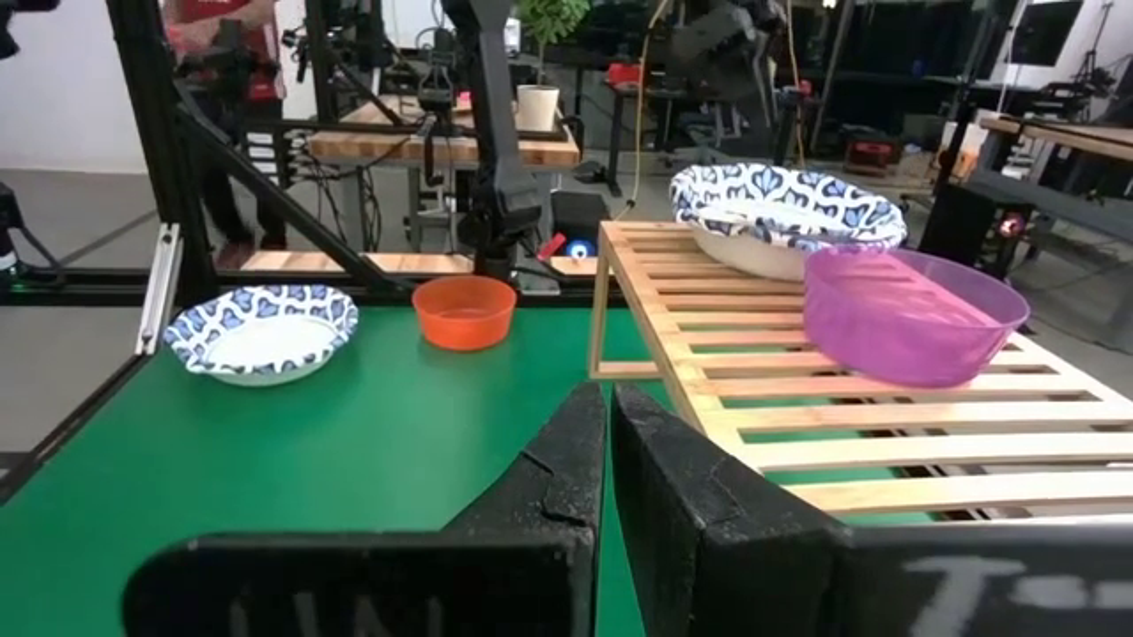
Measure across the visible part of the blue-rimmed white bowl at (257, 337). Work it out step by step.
Physical size ~ 17.9 cm
Edges: (163, 335), (351, 335)
Size in pixels = 351 - 163 = 188 px
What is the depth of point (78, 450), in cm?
47.5
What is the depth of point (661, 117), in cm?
492.2
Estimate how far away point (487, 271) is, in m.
0.749
